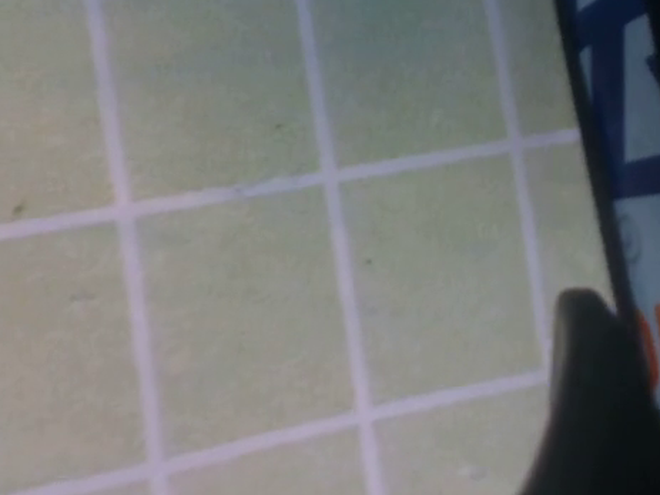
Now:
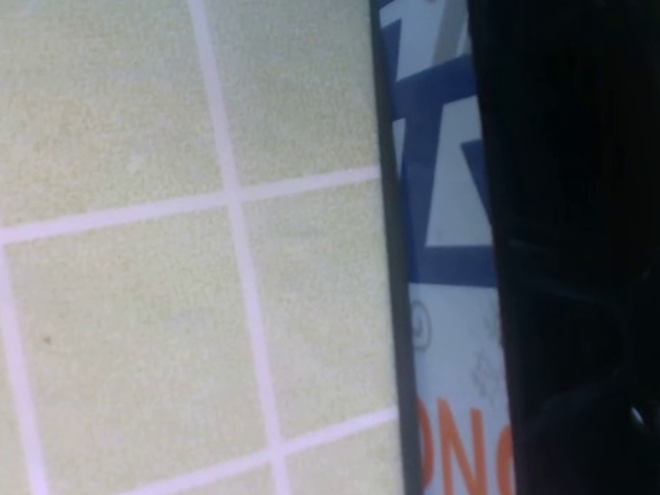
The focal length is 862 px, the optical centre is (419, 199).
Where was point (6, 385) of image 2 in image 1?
[340, 296]
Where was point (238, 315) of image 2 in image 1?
[519, 249]
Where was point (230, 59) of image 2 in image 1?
[510, 26]
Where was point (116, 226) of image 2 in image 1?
[420, 169]
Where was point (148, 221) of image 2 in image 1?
[445, 166]
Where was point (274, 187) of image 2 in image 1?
[548, 138]
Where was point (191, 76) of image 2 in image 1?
[478, 42]
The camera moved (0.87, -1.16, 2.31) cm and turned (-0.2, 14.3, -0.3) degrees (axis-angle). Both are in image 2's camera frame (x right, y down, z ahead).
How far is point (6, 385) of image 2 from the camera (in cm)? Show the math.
Same point in image 1: (340, 296)
Lens distortion: small
With the camera's turn undone = (340, 296) rotated by (0.2, -14.3, 0.3) degrees = (113, 297)
Shift in x = 113 − 6 = 107 px
Pixels from centre = 113 − 419 = -306 px
Depth = (focal length × move right − pixels from centre × move ahead) ÷ shift = (862 × 0.87 − (-306) × 2.31) ÷ 107 = (749.94 − (-706.86)) ÷ 107 = 1456.8 ÷ 107 = 13.6 cm
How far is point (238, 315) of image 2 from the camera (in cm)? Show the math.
Same point in image 1: (519, 249)
Lens distortion: small
With the camera's turn undone = (519, 249) rotated by (0.2, -14.3, 0.3) degrees = (302, 246)
Shift in y = 246 − 315 = -69 px
Pixels from centre = 246 − 199 = 47 px
Depth = (focal length × move down − pixels from centre × move ahead) ÷ shift = (862 × (-1.16) − 47 × 2.31) ÷ (-69) = (-999.92 − 108.57) ÷ (-69) = -1108.49 ÷ (-69) = 16.1 cm
